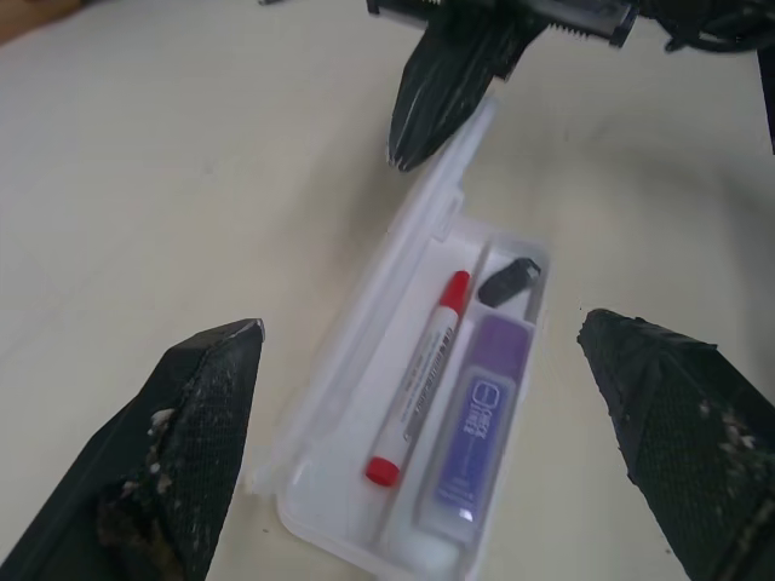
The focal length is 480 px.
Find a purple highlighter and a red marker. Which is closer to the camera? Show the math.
Purple highlighter: at (455, 495), depth: about 20.1 cm
Red marker: at (415, 393), depth: about 23.9 cm
Comparison: 20.1 < 23.9
Answer: purple highlighter
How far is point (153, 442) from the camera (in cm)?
6.0
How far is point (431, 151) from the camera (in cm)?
18.2
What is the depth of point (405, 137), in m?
0.18
